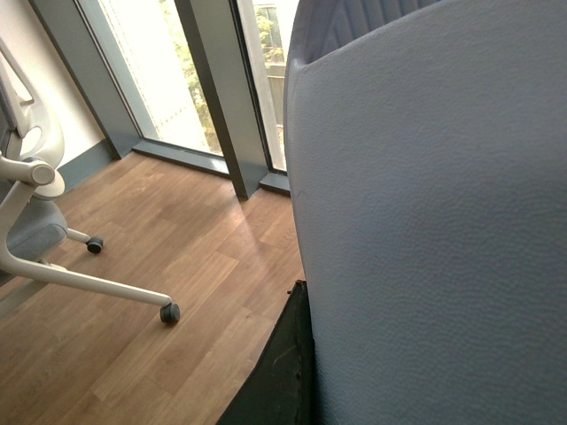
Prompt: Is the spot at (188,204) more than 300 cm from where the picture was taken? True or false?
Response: false

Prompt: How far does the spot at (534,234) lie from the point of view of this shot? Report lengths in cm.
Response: 9.0

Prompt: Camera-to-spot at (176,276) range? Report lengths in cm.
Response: 106.7

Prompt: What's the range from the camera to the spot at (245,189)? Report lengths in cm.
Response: 126.7

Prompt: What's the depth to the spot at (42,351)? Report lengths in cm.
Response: 94.9

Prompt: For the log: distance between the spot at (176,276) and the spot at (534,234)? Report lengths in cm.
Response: 106.4

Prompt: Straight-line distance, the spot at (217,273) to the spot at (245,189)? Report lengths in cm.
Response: 34.7

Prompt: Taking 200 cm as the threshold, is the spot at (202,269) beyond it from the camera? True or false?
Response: false

